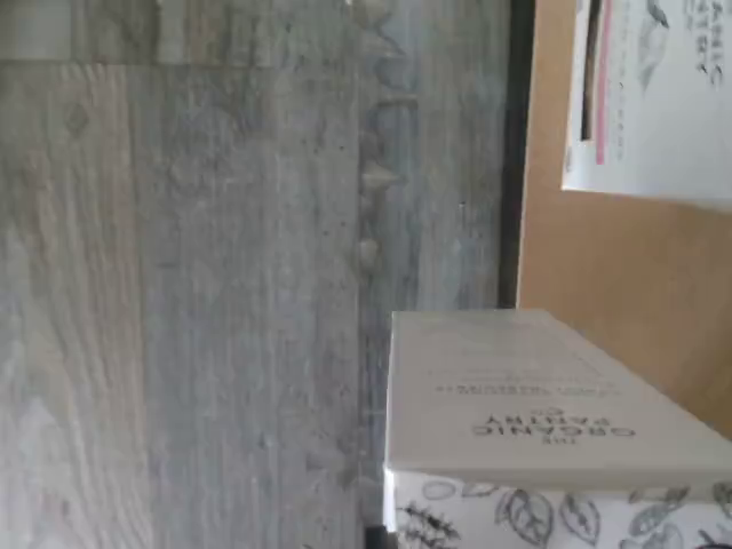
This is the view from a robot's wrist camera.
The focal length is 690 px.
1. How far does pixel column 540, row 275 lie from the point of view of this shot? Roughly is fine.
39 cm
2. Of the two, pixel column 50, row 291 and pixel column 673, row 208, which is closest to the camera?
Pixel column 673, row 208
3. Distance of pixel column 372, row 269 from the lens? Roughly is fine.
46 cm
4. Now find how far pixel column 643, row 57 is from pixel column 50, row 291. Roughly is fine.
38 cm
